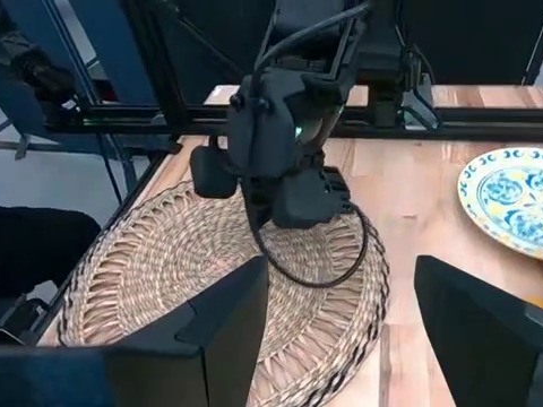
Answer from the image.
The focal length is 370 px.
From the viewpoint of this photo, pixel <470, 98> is 0.635 m away.
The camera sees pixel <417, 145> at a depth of 0.565 m.
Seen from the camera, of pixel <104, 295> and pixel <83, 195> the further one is pixel <83, 195>.
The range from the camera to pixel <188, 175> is 0.588 m.
